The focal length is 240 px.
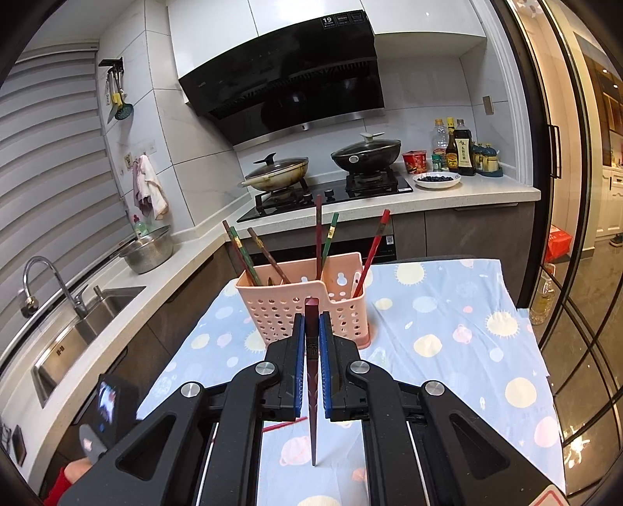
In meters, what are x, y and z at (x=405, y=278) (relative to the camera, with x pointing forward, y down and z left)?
(0.490, 0.036, -0.199)

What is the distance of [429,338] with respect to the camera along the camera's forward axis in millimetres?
346

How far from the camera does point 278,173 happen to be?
3.301 ft

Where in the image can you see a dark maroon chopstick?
(312, 374)

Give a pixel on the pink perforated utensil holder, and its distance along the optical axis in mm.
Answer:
(290,295), 328 mm

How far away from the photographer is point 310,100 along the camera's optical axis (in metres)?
1.023

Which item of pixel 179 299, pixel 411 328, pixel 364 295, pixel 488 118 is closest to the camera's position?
pixel 364 295

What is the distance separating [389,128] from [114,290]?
1.557m

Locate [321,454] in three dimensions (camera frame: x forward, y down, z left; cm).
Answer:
(22.8, 23.7, -1.0)

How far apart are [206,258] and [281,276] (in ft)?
1.933

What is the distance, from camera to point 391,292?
0.472 m

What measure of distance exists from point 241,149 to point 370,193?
86.6 cm

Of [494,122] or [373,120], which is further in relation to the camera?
[373,120]

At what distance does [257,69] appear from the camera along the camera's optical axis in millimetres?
782

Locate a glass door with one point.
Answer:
[577,195]

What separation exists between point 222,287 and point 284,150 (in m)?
0.861

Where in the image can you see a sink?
[78,330]

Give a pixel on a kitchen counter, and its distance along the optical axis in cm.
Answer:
(467,190), 72.7 cm

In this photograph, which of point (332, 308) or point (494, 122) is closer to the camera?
point (332, 308)

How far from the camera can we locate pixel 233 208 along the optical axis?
128.2 centimetres

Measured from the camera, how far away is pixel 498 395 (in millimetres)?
213

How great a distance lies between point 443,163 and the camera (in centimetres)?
101.8
